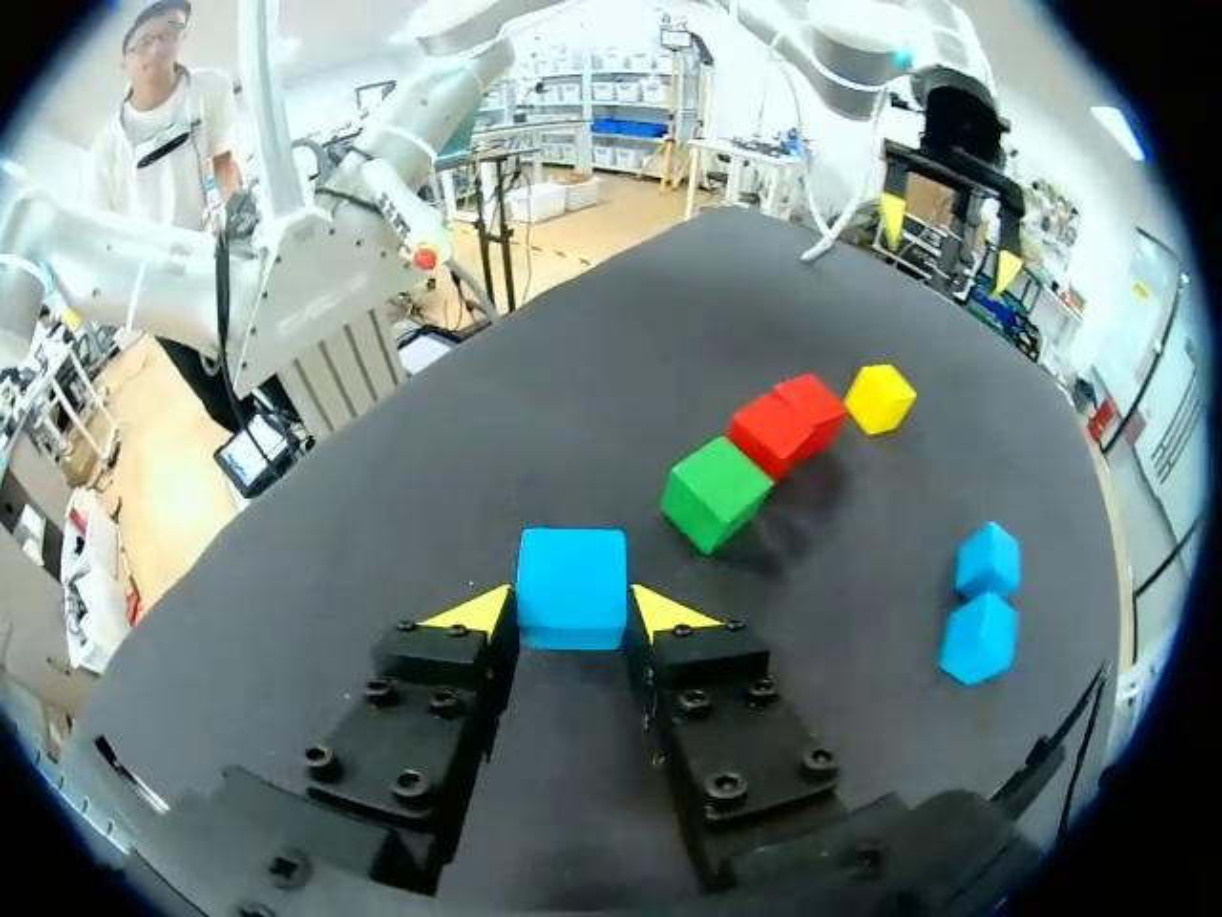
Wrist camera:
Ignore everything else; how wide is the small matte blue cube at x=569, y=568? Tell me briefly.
Roughly 0.030 m.
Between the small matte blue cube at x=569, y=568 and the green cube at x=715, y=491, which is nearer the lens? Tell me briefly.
The nearer one is the small matte blue cube.
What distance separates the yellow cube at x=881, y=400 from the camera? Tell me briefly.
It's 0.190 m away.
